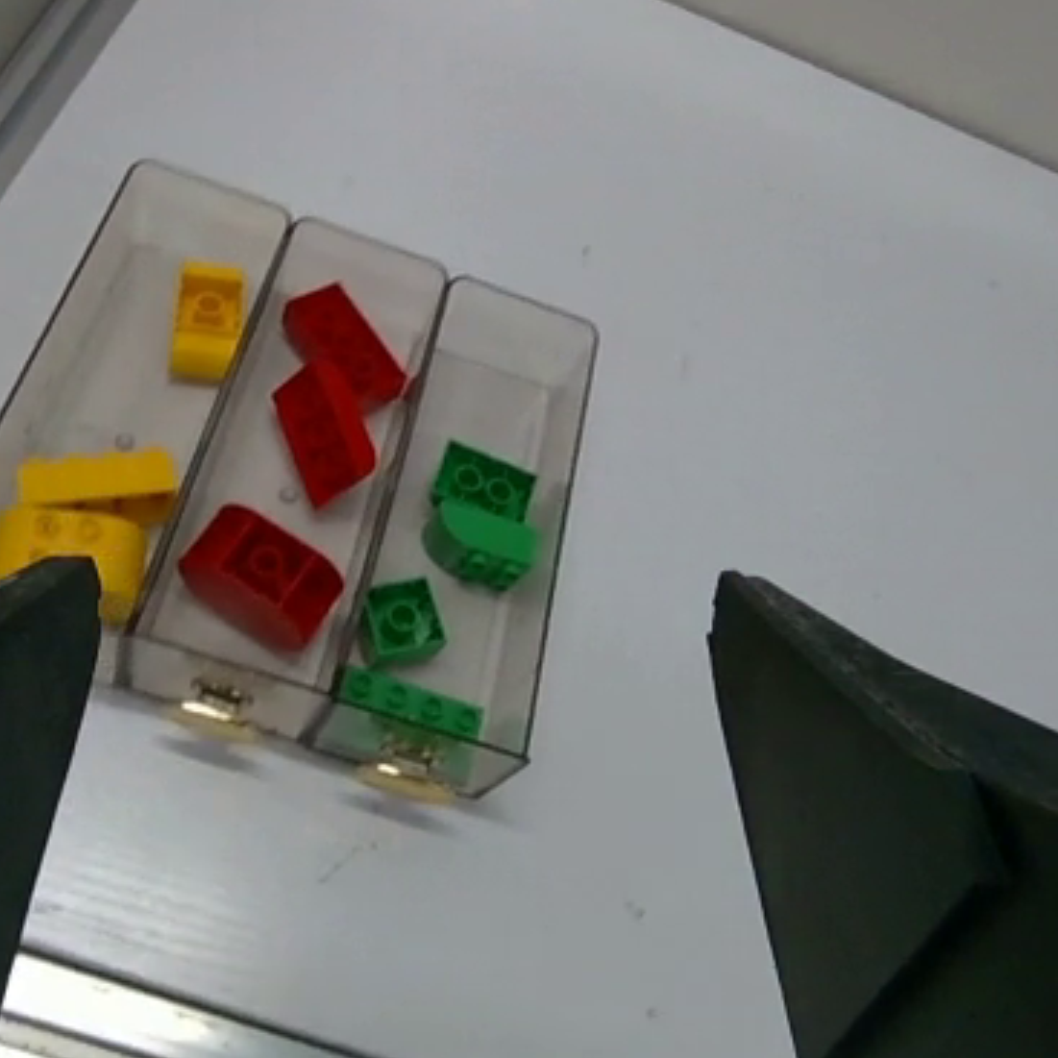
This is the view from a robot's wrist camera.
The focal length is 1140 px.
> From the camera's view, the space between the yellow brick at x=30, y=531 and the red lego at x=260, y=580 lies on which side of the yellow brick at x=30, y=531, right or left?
right
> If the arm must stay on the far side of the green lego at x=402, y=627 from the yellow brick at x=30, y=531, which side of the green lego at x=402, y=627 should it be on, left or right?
right
